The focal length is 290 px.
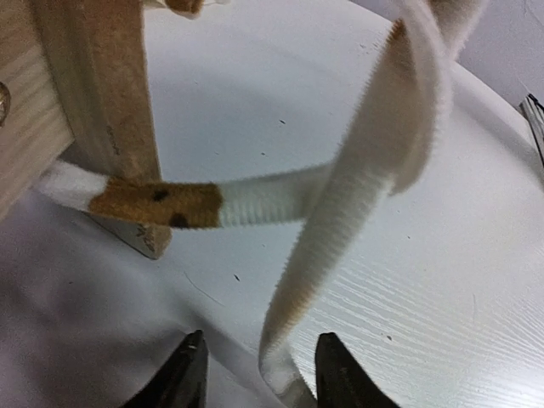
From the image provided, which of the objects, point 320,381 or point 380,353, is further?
point 380,353

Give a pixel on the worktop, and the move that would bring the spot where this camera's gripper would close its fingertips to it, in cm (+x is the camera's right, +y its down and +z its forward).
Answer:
(443, 281), offset (10.7, -0.4, 5.2)

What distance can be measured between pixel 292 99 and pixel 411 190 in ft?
0.34

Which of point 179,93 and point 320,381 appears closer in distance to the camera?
point 320,381

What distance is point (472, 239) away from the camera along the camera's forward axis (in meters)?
0.17

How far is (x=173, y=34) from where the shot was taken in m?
0.22

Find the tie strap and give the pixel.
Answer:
[281, 204]

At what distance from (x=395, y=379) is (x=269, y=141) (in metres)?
0.15

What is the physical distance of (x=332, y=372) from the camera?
2.99 inches

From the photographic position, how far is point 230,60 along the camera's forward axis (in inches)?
8.28

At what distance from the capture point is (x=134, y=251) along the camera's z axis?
123 millimetres

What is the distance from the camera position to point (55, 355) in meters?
0.09

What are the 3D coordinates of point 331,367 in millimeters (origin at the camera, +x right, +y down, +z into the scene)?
(21, 52, 78)

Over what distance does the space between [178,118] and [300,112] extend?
82 millimetres

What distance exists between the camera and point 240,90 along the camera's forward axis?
0.630 ft

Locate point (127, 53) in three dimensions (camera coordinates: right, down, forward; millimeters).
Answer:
(-22, -23, 39)

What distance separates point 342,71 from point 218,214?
22.4 cm

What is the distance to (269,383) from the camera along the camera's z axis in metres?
0.10

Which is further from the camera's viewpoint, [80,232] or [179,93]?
[179,93]
